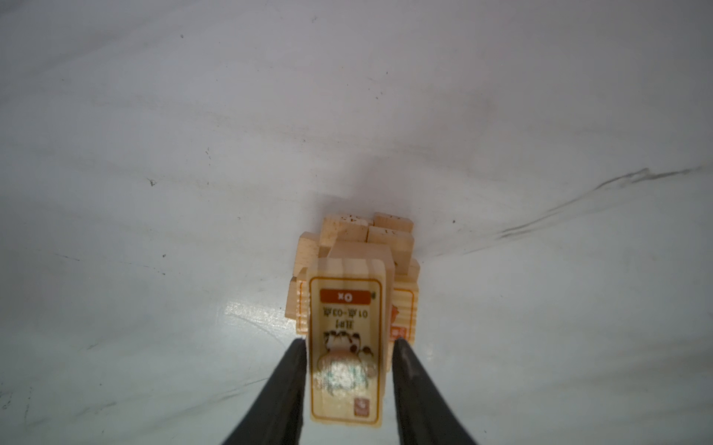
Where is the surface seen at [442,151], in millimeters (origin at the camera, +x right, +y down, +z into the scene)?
(62, -37, 164)

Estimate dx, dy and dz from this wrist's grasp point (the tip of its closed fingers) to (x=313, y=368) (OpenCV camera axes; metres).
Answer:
(-0.012, 0.006, 0.000)

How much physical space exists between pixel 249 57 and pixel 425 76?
0.115m

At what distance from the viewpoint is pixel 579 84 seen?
15.2cm

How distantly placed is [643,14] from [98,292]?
0.414m

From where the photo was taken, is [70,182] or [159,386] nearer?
[70,182]

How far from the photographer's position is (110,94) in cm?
17.6

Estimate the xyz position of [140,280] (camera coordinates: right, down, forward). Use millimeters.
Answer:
(-163, 51, 196)

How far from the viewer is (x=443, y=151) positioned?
164 mm

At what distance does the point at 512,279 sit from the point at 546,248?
2.9 cm

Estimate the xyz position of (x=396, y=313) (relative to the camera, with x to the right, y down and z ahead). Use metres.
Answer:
(0.023, 0.047, 0.122)

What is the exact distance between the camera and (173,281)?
0.194 meters

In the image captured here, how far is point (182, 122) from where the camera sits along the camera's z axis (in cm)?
17.5

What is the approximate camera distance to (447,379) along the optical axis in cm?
18.8

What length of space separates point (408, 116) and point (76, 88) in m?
0.235

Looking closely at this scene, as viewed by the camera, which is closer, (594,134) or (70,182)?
(594,134)

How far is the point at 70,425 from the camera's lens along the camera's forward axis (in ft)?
0.737

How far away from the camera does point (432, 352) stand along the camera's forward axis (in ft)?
0.609

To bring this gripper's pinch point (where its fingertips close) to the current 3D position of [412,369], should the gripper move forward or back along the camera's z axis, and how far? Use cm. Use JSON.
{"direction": "back", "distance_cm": 1.8}

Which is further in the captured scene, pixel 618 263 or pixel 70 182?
pixel 70 182

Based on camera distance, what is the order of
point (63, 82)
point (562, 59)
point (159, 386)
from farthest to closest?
point (159, 386)
point (63, 82)
point (562, 59)

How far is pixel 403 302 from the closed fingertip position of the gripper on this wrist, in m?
0.040

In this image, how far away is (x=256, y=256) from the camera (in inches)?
7.30

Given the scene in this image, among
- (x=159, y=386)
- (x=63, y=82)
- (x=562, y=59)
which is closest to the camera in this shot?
(x=562, y=59)

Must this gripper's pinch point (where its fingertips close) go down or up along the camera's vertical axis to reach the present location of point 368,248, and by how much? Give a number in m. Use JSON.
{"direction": "up", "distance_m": 0.033}

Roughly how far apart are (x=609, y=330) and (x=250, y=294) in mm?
257

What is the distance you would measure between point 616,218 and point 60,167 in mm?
394
